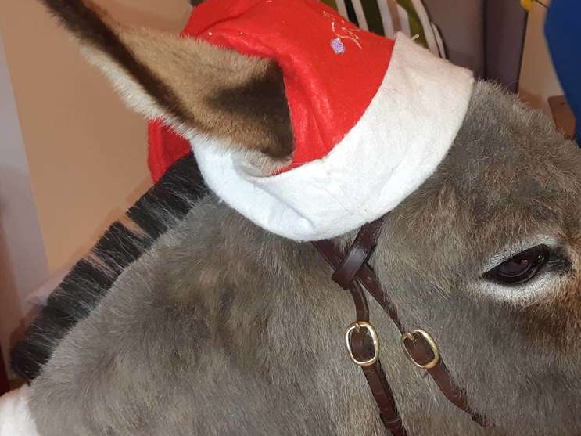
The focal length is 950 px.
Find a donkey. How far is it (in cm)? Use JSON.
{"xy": [264, 322], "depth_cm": 86.6}
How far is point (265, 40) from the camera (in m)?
0.752
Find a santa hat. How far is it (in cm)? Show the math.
Location: (331, 115)
Opposite edges: (154, 122), (451, 142)
Size in pixels = √((451 − 154)² + (142 − 122)²) = 298 px
Real size ≈ 24.6 cm
Distance from the camera = focal length × real size / size in pixels = 950 × 24.6 / 298 = 78.4 cm
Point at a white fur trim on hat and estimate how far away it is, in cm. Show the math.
Location: (356, 158)
Opposite edges: (246, 217), (471, 88)
Size in pixels = √((471 − 246)² + (217 − 88)²) = 259 px
Real size ≈ 21.8 cm
Distance from the camera = focal length × real size / size in pixels = 950 × 21.8 / 259 = 80.0 cm
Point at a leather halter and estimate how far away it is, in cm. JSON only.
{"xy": [412, 340], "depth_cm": 86.4}
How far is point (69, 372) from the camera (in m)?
0.885
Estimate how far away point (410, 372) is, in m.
0.882
